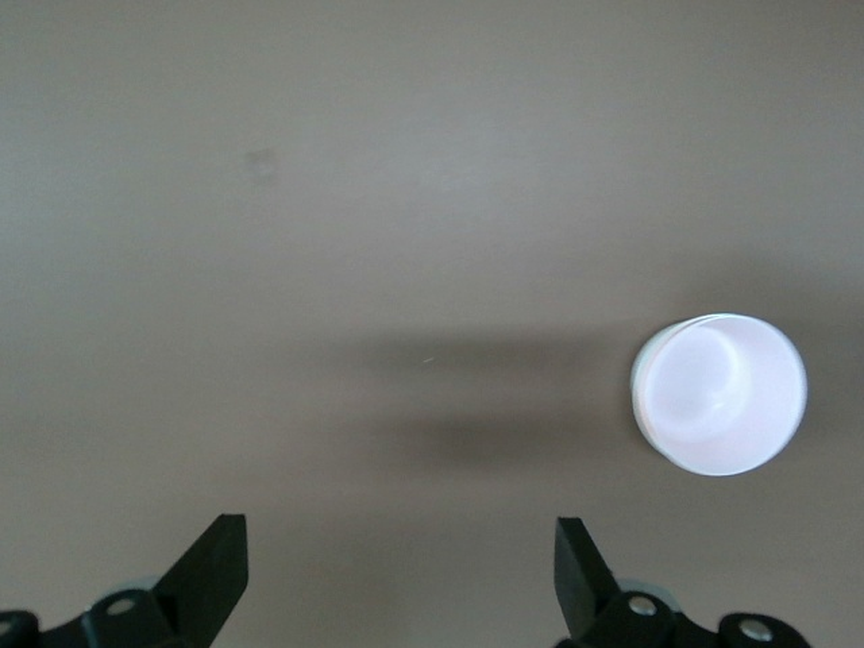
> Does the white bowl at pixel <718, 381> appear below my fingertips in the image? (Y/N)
N
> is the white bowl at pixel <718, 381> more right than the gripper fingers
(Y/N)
Y
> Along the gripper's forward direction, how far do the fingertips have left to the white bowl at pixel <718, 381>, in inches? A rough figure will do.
10
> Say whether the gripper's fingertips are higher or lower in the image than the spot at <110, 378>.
lower
